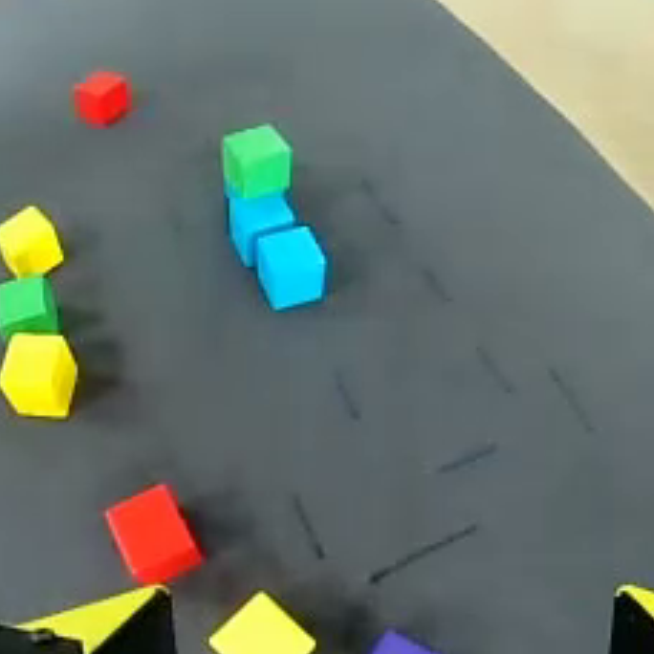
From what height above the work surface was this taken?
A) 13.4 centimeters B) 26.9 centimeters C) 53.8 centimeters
B
